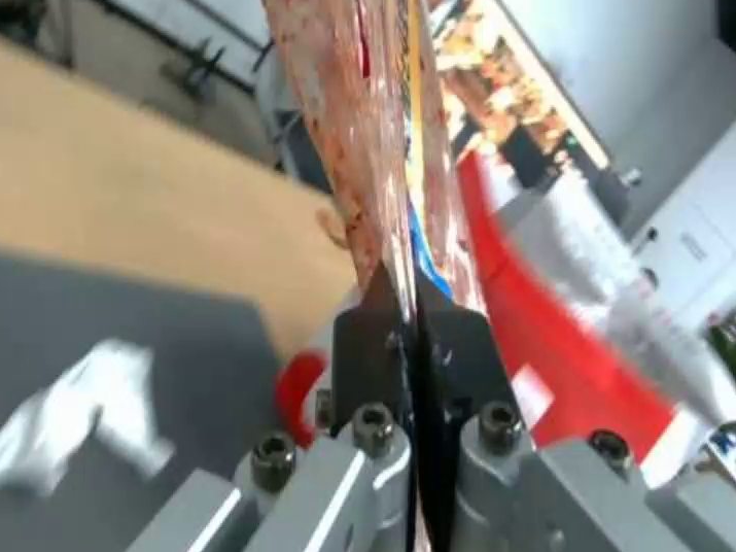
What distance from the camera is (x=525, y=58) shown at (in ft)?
5.058

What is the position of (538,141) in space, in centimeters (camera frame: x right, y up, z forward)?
(53.3, 31.5, 158.5)

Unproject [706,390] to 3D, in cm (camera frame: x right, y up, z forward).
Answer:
(32.0, -8.1, 47.3)

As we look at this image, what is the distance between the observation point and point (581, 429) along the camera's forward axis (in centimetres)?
29.4

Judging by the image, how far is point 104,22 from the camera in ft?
8.470

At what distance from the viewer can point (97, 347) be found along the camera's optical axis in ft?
1.327

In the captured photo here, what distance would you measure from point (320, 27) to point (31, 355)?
13.49 inches

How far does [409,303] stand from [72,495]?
305mm

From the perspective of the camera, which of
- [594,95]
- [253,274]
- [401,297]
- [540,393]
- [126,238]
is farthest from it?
[594,95]

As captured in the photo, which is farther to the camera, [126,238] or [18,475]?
[126,238]

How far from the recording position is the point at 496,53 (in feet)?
5.024

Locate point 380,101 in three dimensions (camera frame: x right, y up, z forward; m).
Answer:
(0.003, 0.034, 0.130)

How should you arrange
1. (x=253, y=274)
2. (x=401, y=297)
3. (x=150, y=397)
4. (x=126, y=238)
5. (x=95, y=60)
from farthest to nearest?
(x=95, y=60)
(x=253, y=274)
(x=126, y=238)
(x=150, y=397)
(x=401, y=297)

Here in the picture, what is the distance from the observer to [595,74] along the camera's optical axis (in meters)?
4.795

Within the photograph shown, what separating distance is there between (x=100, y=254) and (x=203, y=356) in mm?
121

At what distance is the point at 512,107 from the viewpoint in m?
1.559

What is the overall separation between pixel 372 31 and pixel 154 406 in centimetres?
35.7

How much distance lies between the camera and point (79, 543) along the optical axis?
12.26 inches

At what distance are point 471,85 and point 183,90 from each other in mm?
1880

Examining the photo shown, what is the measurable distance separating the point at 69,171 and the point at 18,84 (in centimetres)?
10.5

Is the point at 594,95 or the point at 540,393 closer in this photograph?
the point at 540,393

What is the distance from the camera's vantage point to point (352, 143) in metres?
0.136
